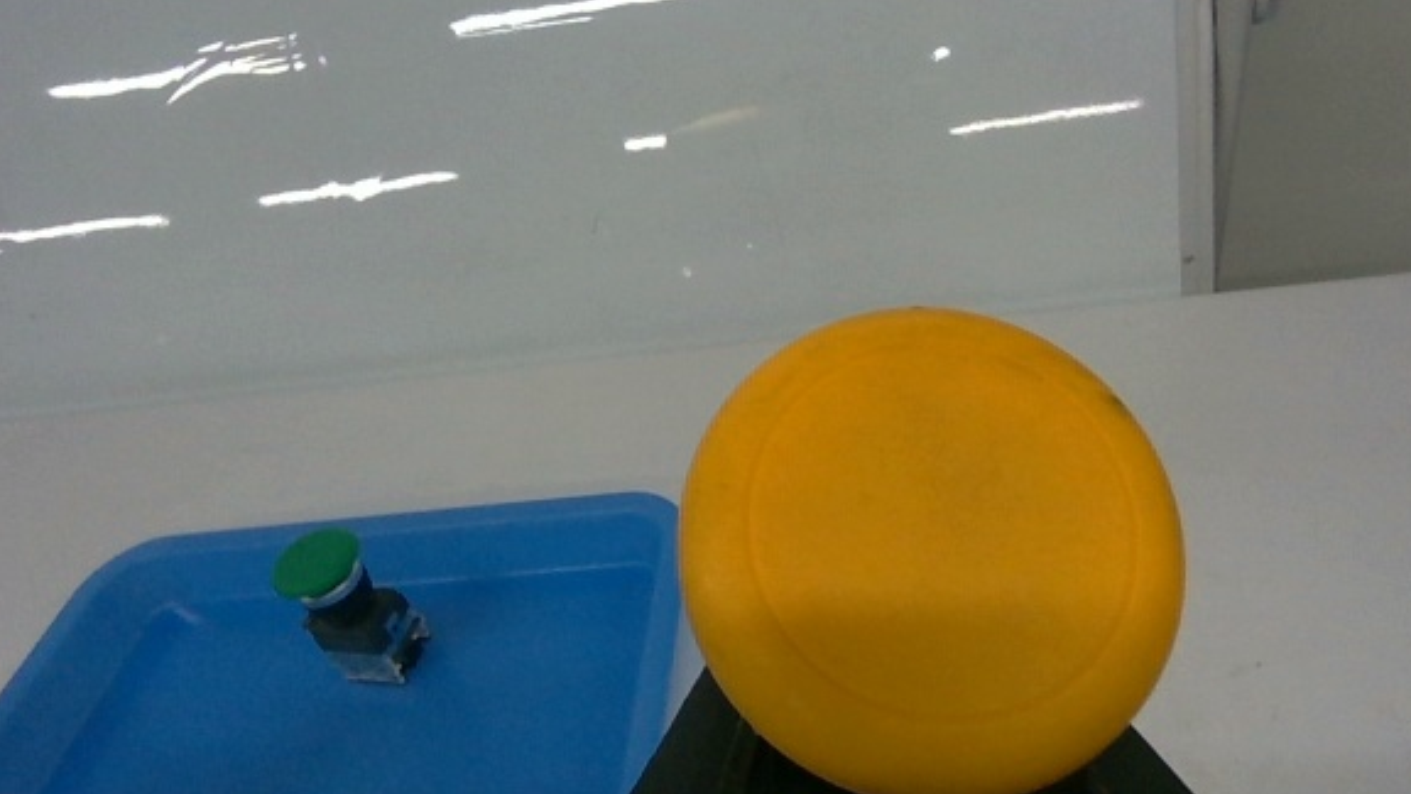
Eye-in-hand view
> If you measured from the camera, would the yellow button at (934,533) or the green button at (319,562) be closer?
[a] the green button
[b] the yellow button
[b]
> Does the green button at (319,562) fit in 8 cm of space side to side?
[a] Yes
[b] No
[a]
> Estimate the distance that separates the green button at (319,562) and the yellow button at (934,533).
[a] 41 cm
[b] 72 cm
[a]
